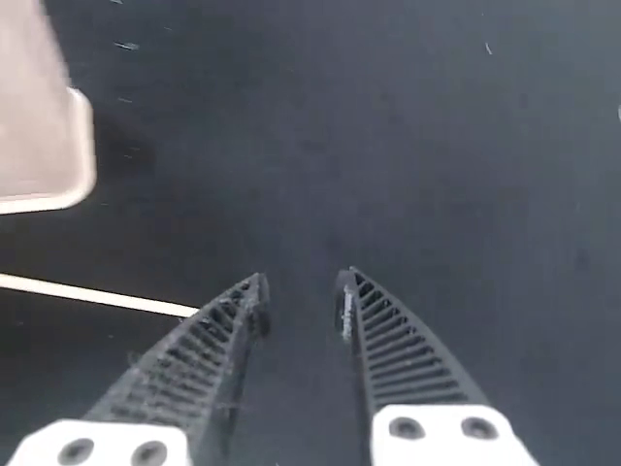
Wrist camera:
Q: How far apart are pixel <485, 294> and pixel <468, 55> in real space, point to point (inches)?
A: 6.6
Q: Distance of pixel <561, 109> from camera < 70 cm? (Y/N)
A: Y
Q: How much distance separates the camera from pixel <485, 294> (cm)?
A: 26.9
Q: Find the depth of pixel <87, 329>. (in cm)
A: 21.7
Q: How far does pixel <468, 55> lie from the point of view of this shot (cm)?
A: 31.2
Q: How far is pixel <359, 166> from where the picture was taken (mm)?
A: 272
